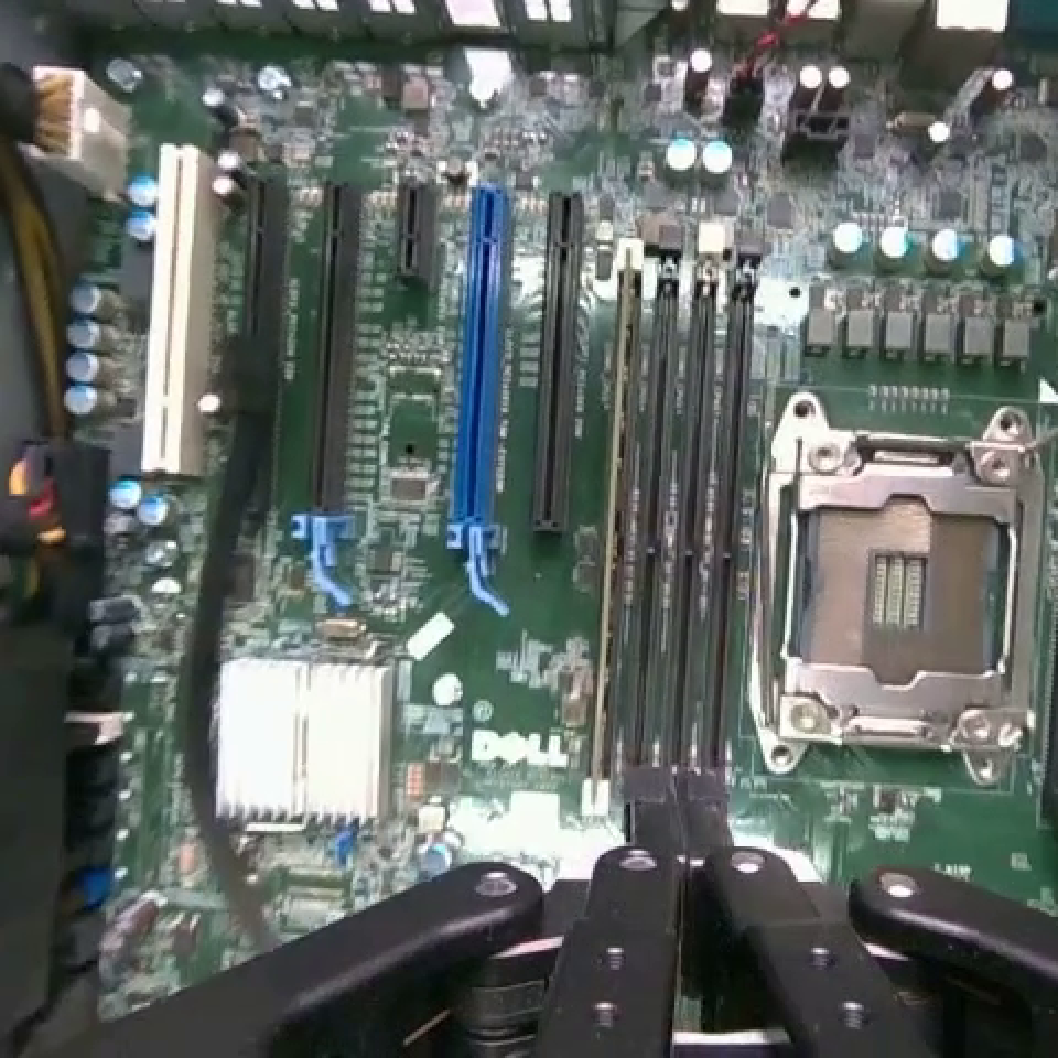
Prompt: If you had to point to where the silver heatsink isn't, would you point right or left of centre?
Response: Right

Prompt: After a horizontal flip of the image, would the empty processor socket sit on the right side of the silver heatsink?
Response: No

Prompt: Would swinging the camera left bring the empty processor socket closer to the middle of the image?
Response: No

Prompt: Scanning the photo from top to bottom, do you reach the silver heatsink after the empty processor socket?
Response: Yes

